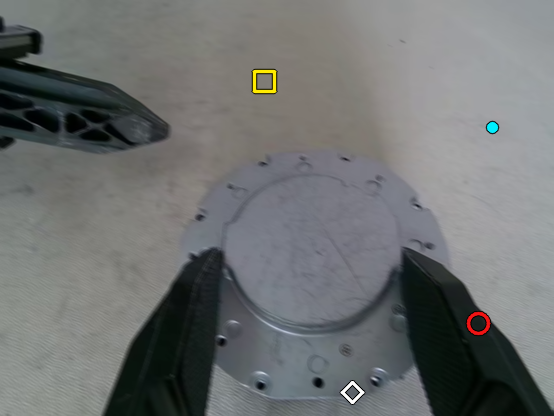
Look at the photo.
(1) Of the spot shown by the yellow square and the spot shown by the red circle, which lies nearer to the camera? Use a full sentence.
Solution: Comparing the spot shown by the yellow square with the spot shown by the red circle, the nearer to the camera is the spot shown by the red circle.
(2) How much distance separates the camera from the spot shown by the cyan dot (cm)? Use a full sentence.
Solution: From the lens, the spot shown by the cyan dot is about 19.0 cm away.
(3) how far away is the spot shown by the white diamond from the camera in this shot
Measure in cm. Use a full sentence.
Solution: The distance between the lens and the spot shown by the white diamond is 8.8 cm.
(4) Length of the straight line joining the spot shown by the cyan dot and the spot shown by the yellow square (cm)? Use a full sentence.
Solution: A straight line from the spot shown by the cyan dot to the spot shown by the yellow square would be 13.6 cm long.
